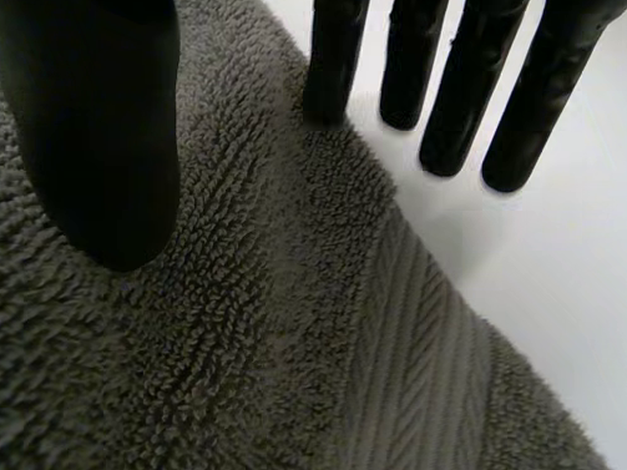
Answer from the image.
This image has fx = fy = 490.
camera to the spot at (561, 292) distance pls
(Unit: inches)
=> 7.5
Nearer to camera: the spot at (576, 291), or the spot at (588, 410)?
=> spot at (588, 410)
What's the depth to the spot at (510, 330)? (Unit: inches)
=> 6.6
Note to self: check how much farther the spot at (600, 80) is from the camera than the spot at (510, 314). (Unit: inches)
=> 6.8
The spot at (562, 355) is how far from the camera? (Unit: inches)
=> 6.7
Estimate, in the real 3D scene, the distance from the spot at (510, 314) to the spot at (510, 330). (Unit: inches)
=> 0.3
